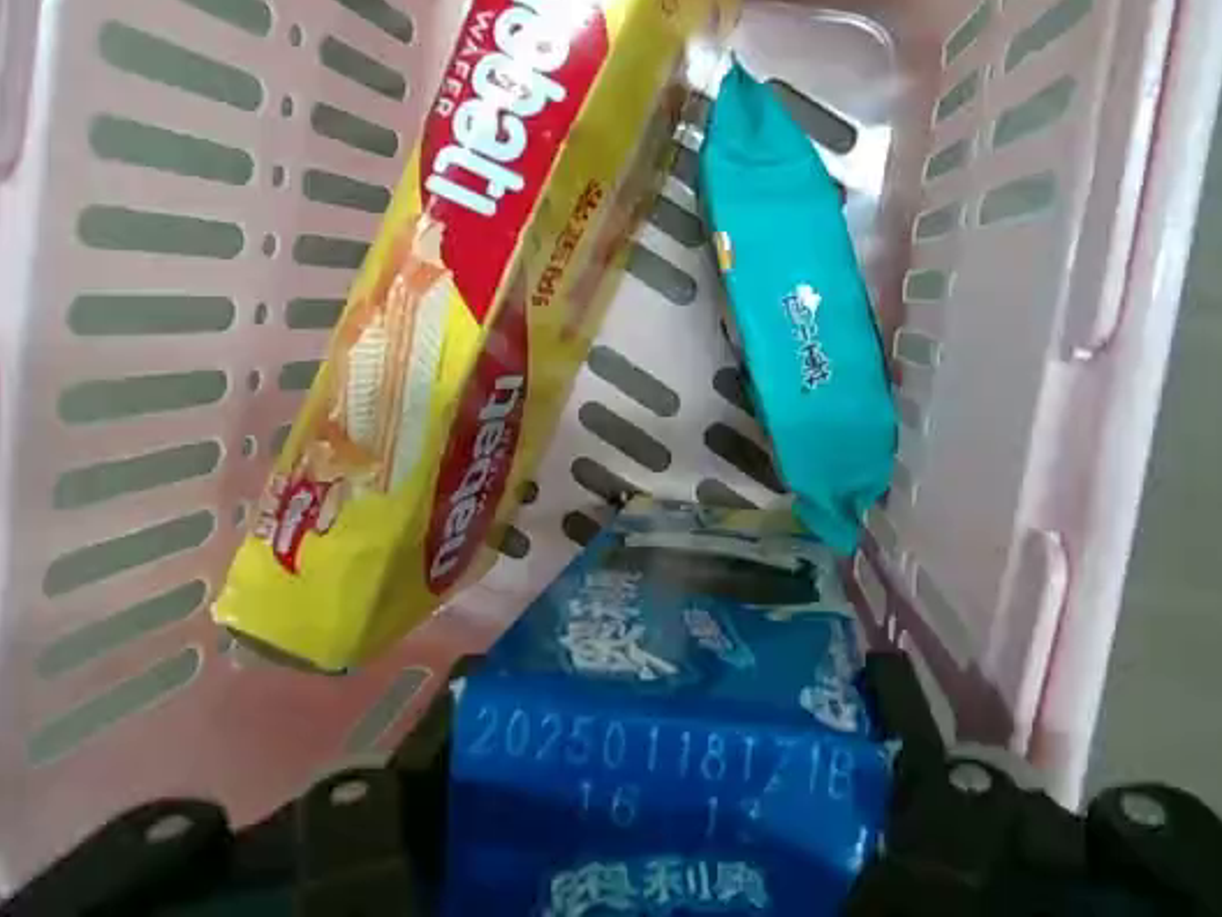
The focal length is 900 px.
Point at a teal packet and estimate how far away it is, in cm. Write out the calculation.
Position in the image: (794, 350)
Endpoints: (732, 65), (860, 529)
Apparent size = √((860 - 732)² + (529 - 65)²) = 481 px
Actual size ≈ 13.1 cm
Distance from the camera = focal length · actual size / apparent size = 900 · 13.1 / 481 = 24.5 cm
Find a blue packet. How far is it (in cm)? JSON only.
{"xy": [667, 735], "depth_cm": 11.5}
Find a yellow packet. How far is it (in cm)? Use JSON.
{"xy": [491, 223], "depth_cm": 19.2}
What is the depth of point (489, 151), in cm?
18.9
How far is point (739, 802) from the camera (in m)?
0.113
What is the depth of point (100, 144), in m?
0.164
